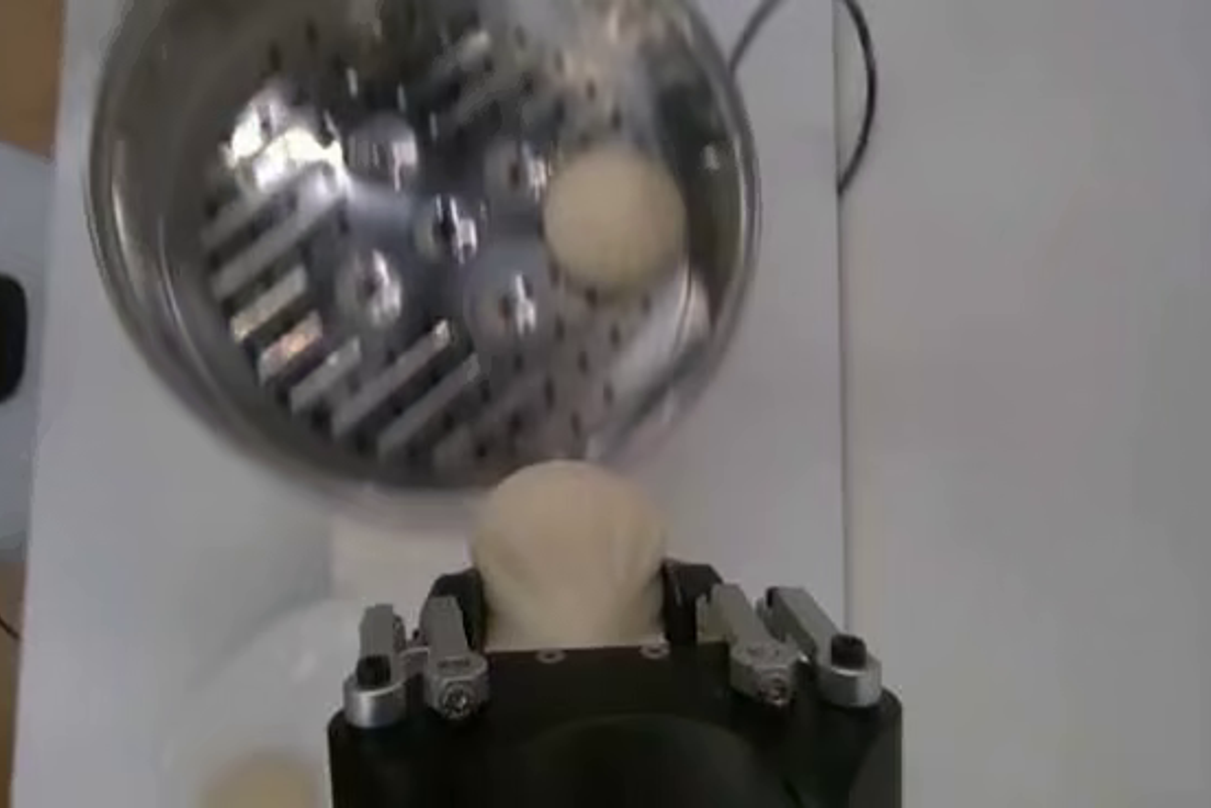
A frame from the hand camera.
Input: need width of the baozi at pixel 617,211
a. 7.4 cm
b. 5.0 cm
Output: a. 7.4 cm
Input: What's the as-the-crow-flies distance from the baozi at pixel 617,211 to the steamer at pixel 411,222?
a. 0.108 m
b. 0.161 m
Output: a. 0.108 m
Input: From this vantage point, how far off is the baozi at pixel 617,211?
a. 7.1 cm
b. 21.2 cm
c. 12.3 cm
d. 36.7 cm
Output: d. 36.7 cm
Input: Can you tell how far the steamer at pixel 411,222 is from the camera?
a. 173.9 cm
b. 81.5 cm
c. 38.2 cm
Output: c. 38.2 cm
